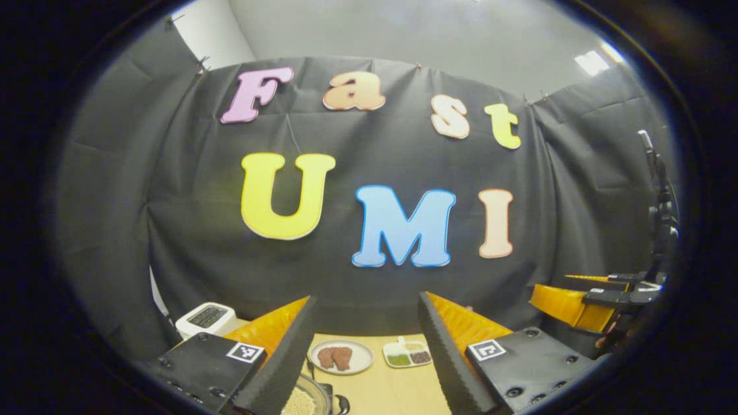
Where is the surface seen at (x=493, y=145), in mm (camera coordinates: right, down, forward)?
(583, -325, 820)

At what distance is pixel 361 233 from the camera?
0.74 metres

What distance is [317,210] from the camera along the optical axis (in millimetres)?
720

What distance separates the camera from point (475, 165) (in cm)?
80.1

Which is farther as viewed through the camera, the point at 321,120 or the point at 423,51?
the point at 423,51

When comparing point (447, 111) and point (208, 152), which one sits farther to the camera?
point (447, 111)

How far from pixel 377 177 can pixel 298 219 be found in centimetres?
33.4

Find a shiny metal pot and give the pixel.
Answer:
(302, 409)

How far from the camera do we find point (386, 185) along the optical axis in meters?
0.76

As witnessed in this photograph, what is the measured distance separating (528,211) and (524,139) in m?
0.44

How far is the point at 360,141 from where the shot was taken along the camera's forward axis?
29.94 inches

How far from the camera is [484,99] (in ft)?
2.78

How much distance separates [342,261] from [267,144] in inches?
23.02

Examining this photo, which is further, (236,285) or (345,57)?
(345,57)

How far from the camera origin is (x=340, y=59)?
799mm

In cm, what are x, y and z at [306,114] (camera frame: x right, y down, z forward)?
(-25.3, -43.0, 75.5)

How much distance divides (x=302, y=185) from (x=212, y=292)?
67.7cm

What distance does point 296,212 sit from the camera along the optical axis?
716 mm
